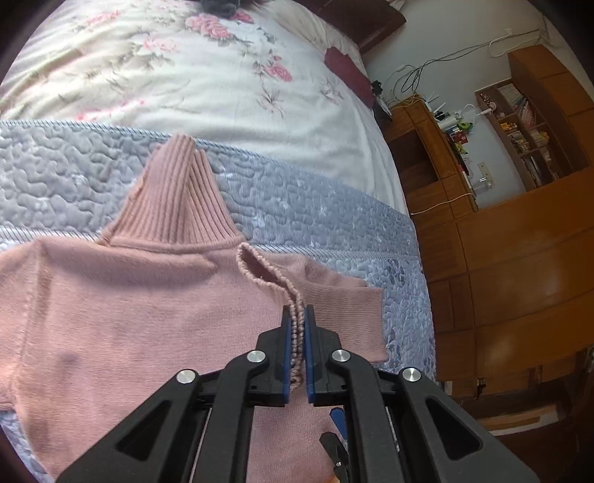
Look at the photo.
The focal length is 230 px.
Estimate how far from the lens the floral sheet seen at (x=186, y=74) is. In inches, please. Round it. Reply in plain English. The floral sheet seen at (x=186, y=74) sits 12in from the camera.
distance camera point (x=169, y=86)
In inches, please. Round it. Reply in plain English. From the look of it, point (x=169, y=86) is 11in from the camera.
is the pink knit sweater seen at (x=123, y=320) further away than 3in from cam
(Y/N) Y
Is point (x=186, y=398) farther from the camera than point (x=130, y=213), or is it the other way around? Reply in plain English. Looking at point (x=186, y=398) and point (x=130, y=213), the one further back is point (x=130, y=213).
